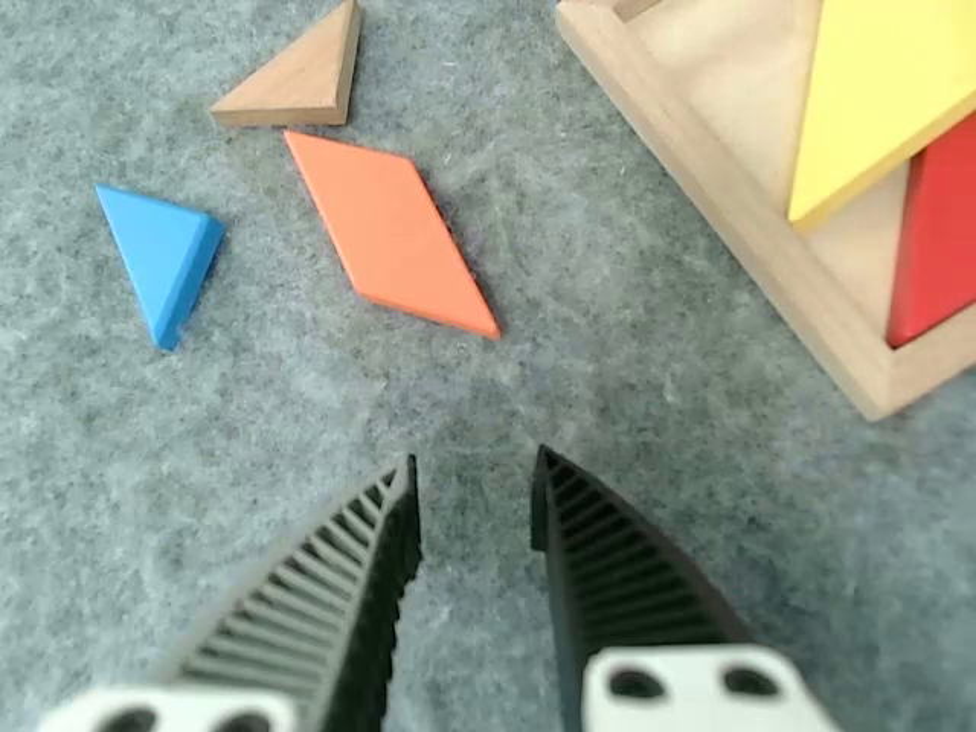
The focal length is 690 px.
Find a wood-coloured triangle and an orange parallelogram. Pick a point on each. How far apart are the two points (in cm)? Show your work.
Wood-coloured triangle: at (298, 86), depth ~ 18.2 cm
Orange parallelogram: at (388, 229), depth ~ 17.1 cm
Offset across the image ~ 4.7 cm
Depth offset = 18.2 - 17.1 = 1.1 cm
Distance = sqrt(offset across the image**2 + depth offset**2) = sqrt(4.7**2 + 1.1**2) = 4.8 cm
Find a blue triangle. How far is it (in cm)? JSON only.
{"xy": [157, 253], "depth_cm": 17.7}
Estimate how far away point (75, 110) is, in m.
0.193
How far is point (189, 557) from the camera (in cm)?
16.6
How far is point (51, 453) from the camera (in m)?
0.174
